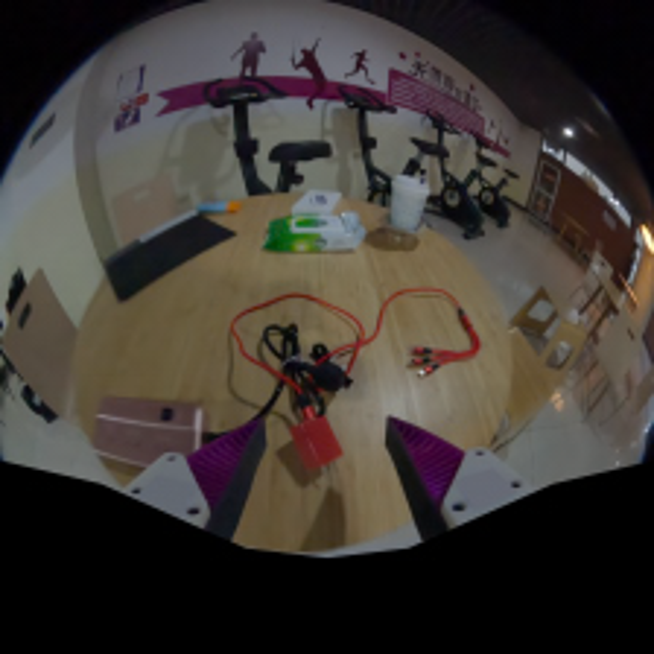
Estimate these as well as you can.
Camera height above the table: 10.8 inches
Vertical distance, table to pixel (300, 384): 0.6 inches
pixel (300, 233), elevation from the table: 1.4 inches
